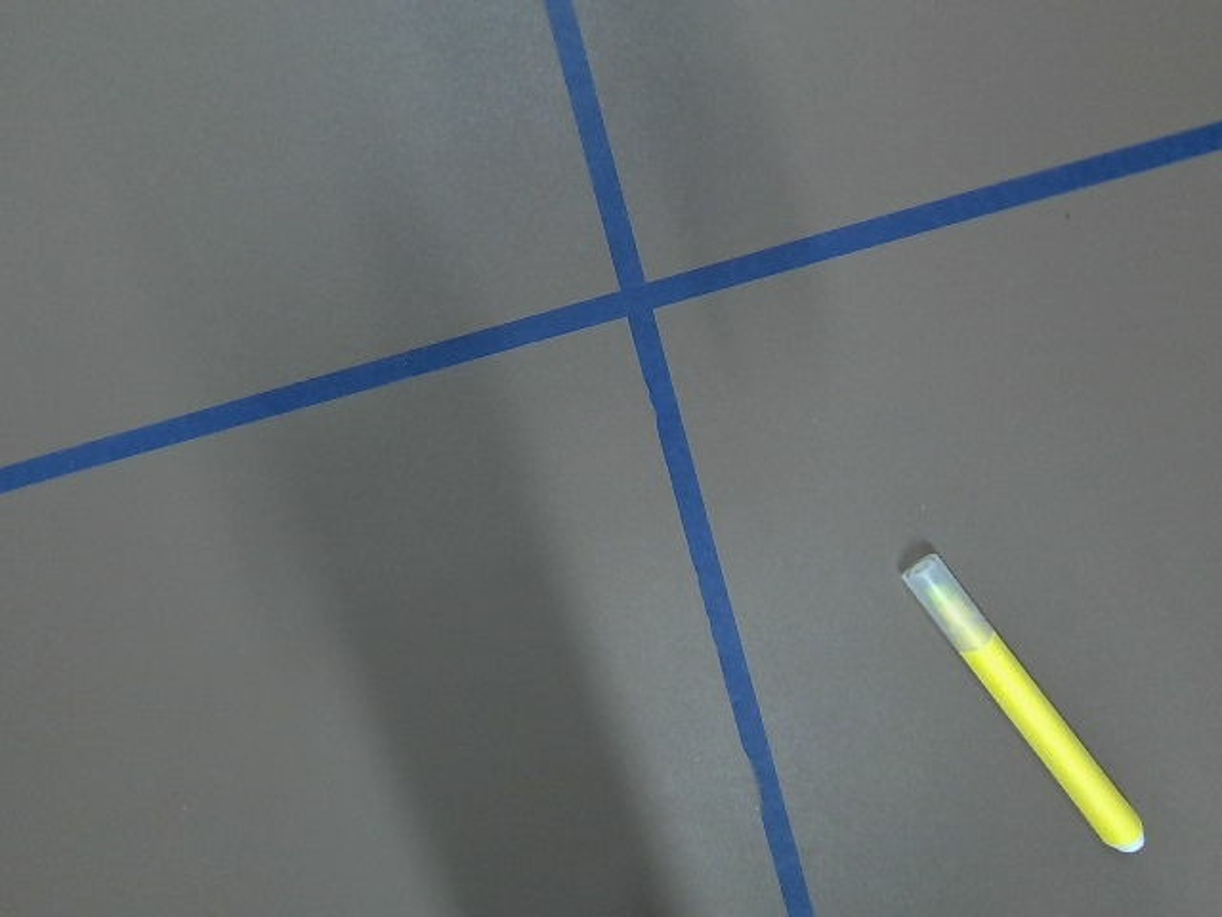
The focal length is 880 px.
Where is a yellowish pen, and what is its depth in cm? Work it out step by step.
Pixel: (930, 581)
Edge pixels: (916, 562), (1137, 849)
Size in pixels = √((1137 − 916)² + (849 − 562)²) = 362 px
True size ≈ 14.1 cm
Distance = focal length × true size / size in pixels = 880 × 14.1 / 362 = 34.3 cm
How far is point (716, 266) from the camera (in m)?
0.334
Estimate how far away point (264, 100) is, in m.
0.338
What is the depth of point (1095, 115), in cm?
32.2
